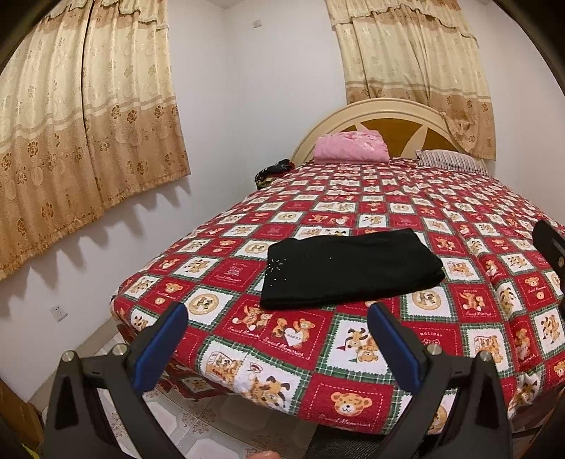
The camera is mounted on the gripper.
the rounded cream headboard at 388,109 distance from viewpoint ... 138 centimeters.
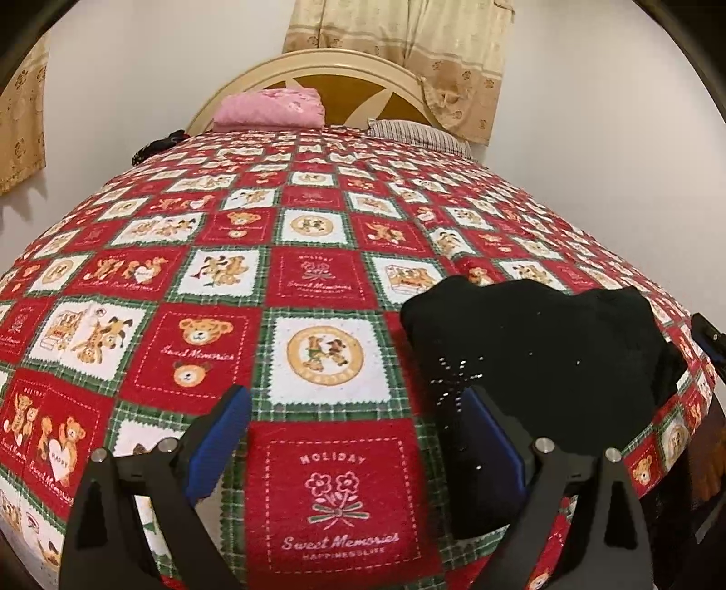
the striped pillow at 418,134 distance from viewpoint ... 128 centimeters.
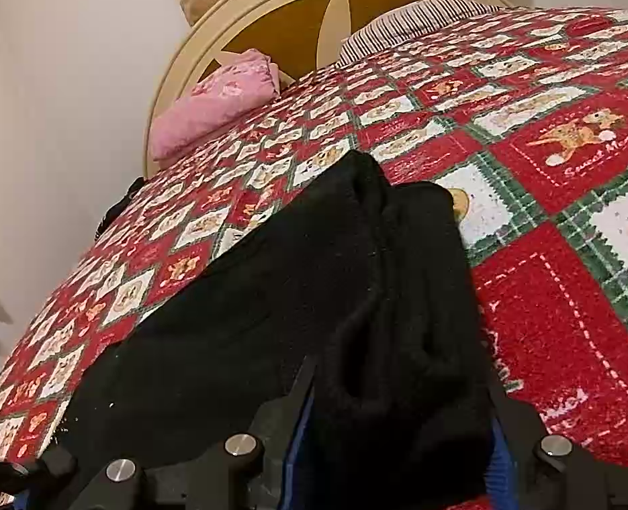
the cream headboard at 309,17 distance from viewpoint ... 153 centimeters.
